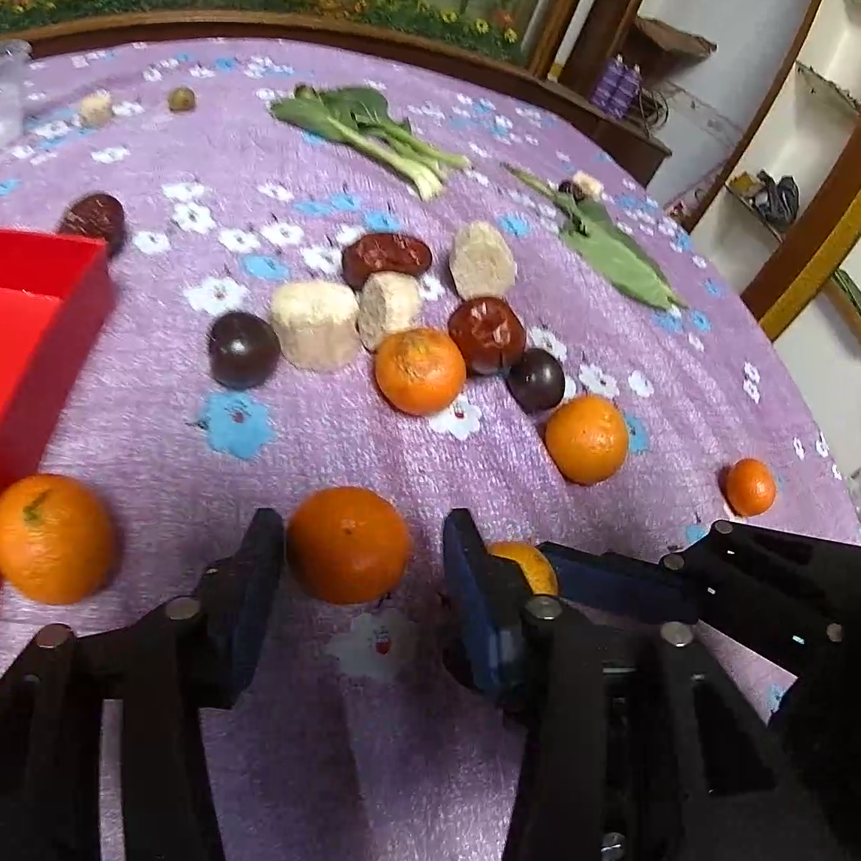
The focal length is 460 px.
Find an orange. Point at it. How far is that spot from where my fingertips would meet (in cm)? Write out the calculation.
Where the fingertips would meet: at (362, 520), depth ≈ 13.1 cm
Orange: at (348, 543), depth ≈ 11.1 cm
Forward = object depth - fingertip depth = 11.1 - 13.1 = -2.0 cm
Right of the fingertips ≈ -0.4 cm
Down from the fingertips ≈ 0.1 cm
Straight-line distance = √(forward² + right² + down²) = √((-2.0)² + (-0.4)² + 0.1²) = 2.0 cm
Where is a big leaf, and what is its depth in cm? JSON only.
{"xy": [616, 252], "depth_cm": 29.6}
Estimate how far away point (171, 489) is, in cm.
13.2
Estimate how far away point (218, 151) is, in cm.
26.4
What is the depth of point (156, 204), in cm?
21.5
